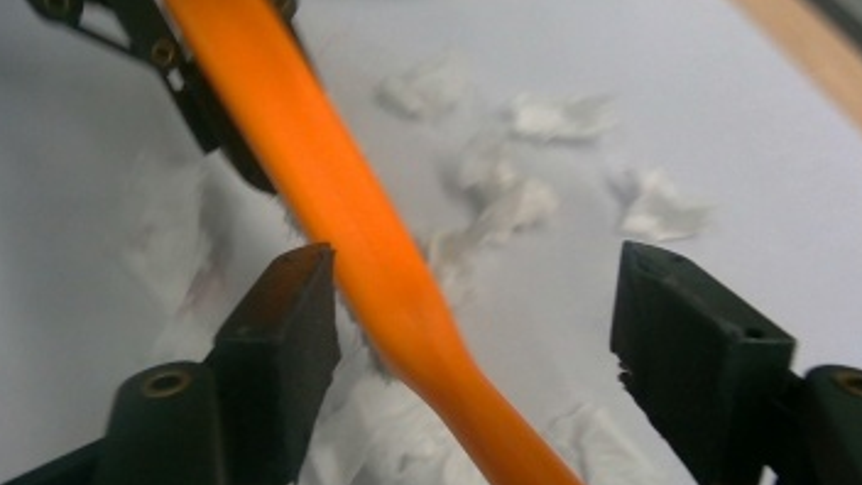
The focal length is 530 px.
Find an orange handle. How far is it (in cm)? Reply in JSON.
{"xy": [238, 37], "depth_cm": 12.2}
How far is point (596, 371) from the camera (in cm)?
23.8
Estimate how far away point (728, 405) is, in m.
0.070
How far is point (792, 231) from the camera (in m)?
0.290
